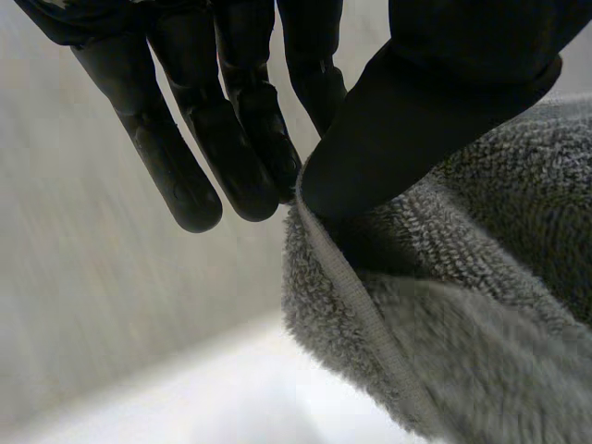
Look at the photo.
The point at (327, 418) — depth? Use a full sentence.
The camera is separated from the point at (327, 418) by 0.304 meters.
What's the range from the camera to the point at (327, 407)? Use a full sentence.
From the look of it, the point at (327, 407) is 0.319 meters from the camera.
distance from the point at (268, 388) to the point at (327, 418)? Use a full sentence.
The segment joining the point at (268, 388) and the point at (327, 418) has a length of 0.092 meters.
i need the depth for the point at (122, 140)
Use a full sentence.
The camera is separated from the point at (122, 140) by 0.495 meters.
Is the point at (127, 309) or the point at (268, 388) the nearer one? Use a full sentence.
Measured from the camera, the closer of the point at (127, 309) and the point at (268, 388) is the point at (268, 388).
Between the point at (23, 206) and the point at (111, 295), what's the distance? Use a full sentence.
The straight-line distance between the point at (23, 206) and the point at (111, 295) is 0.159 meters.
